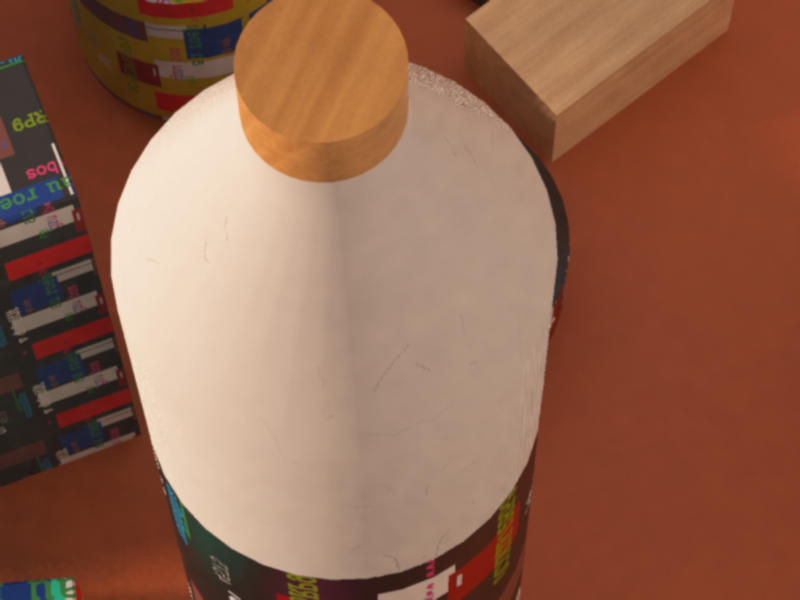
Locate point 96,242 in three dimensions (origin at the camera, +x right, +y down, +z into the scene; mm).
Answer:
(-87, -17, 809)

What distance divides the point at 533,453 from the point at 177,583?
0.569ft

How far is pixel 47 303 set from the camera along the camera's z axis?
0.684 meters

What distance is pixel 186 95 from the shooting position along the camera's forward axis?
2.625 feet

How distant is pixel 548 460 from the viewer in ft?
2.567

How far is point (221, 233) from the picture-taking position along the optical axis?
51.3 centimetres

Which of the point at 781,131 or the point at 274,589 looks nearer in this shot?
the point at 274,589

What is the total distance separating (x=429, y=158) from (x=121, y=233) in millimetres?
74

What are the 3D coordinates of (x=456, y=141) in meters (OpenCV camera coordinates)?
(0.010, -0.029, 0.522)

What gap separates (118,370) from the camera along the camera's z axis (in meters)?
0.738

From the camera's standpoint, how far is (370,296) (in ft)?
1.682

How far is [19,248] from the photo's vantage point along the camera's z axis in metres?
0.652

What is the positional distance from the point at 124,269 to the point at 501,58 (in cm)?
27.2

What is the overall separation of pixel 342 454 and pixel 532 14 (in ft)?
0.960

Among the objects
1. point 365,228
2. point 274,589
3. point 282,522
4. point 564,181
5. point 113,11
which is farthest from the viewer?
point 564,181

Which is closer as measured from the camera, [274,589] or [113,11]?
[274,589]

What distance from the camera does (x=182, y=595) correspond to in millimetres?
768
